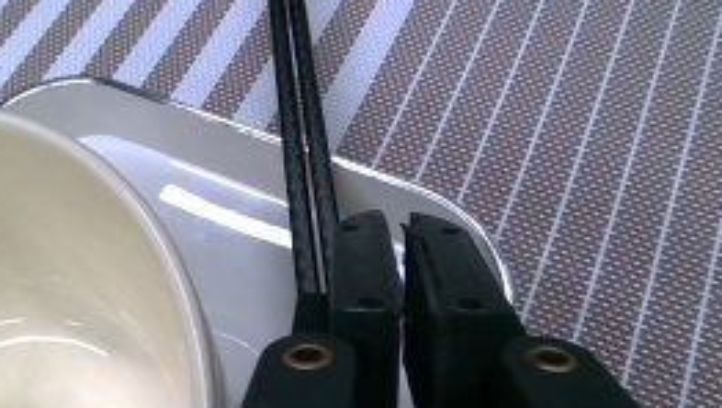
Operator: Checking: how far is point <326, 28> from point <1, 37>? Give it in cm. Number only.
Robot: 11.3
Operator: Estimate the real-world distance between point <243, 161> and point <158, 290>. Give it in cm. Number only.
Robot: 6.9
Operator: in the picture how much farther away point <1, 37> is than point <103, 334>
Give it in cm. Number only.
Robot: 7.0
